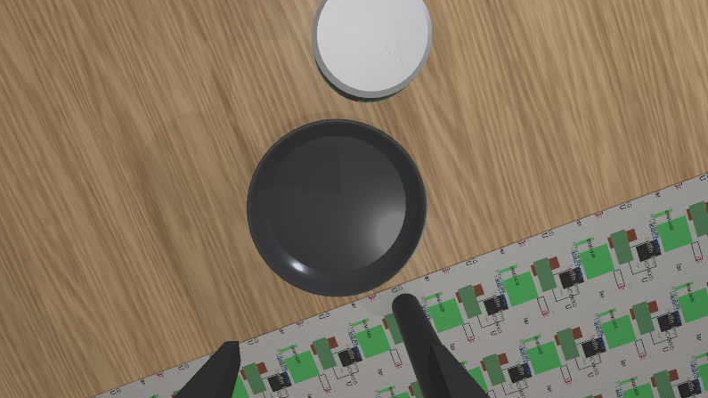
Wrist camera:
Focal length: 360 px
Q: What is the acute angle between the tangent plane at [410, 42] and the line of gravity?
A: ~90 degrees
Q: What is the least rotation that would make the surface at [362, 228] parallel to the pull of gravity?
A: ~90 degrees
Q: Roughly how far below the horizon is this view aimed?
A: ~81 degrees
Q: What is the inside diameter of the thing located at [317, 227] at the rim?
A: ~14cm
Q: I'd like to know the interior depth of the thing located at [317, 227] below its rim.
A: ~2cm
